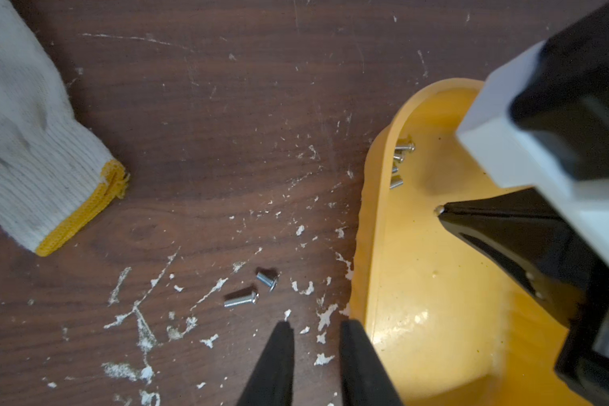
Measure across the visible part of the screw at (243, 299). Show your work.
True span ≈ 2.4 cm
Edge pixels: (225, 307), (258, 294)
Span in the image = sqrt((258 - 225)^2 + (307 - 294)^2) = 35 px
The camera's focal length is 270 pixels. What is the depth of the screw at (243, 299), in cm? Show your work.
Distance = focal length * true span / span in the image = 270 * 2.4 / 35 = 18.5 cm
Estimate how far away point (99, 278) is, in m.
0.18
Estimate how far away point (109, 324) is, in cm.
18.2
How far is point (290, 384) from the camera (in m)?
0.07
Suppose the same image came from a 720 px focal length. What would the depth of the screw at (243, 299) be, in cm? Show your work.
Distance = focal length * true span / span in the image = 720 * 2.4 / 35 = 49.4 cm
